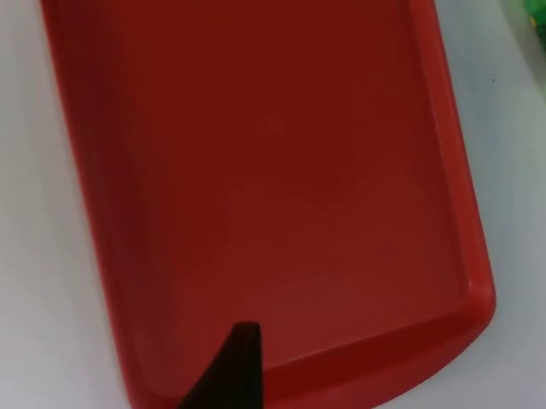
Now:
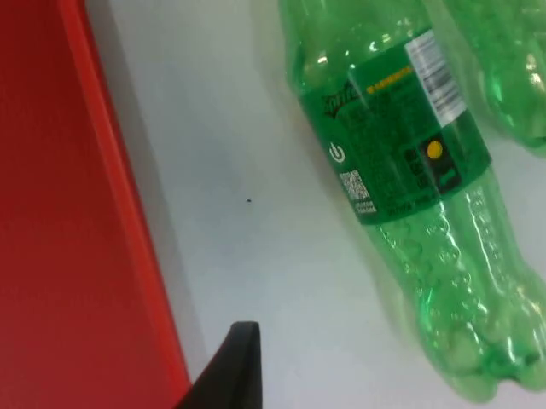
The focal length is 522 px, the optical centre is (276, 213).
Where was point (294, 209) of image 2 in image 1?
[522, 84]
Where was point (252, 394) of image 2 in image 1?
on the gripper
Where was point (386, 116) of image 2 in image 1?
out of view
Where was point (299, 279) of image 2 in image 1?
[526, 128]
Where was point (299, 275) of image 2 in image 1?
[525, 125]
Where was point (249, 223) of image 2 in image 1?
[497, 90]
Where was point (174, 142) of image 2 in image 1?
[457, 38]
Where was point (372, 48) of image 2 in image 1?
out of view
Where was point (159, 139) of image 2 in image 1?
[449, 35]
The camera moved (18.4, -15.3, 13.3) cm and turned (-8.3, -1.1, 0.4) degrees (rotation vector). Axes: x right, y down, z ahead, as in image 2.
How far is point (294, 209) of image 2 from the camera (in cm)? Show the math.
Match in image 1: (522, 84)
Lens distortion: small
Corrected for the turn = (522, 84) rotated by (8.3, 1.1, -0.4) degrees = (546, -3)
Shift in x = 546 − 294 = 252 px
Pixels from centre = 546 − 276 = 270 px
Depth = (focal length × move right − pixels from centre × move ahead) / shift = (522 × 18.4 − 270 × 13.3) / 252 = (9604.8 − 3591) / 252 = 6013.8 / 252 = 23.9 cm
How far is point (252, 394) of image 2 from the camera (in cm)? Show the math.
Match in image 1: it moves with the camera, so can't triangulate
Depth ≈ 9.6 cm
